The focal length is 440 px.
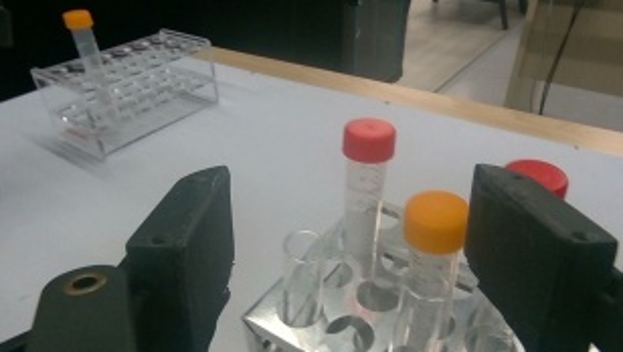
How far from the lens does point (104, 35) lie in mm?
1230

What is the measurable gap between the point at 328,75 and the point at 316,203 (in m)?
0.333

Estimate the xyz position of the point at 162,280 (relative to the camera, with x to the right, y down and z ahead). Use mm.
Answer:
(-25, 17, 72)

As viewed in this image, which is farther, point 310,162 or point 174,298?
point 310,162

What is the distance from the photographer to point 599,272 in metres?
0.071

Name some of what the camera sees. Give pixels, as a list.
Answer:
- orange-capped clear tube (433, 264)

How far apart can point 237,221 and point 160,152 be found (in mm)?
140

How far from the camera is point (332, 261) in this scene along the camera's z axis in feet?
0.650

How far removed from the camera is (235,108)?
0.514 meters

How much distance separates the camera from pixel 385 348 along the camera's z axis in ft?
0.517

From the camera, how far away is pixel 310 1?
1.510m

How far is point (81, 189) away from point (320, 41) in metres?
1.339

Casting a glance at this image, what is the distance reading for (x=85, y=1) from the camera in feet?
3.815

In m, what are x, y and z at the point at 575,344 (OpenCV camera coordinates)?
(0.047, 0.030, 0.076)

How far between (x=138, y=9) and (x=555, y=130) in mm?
1214

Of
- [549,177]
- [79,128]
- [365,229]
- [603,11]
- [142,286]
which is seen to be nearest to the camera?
[142,286]

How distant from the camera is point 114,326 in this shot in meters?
0.059

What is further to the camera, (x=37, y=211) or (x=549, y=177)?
(x=37, y=211)
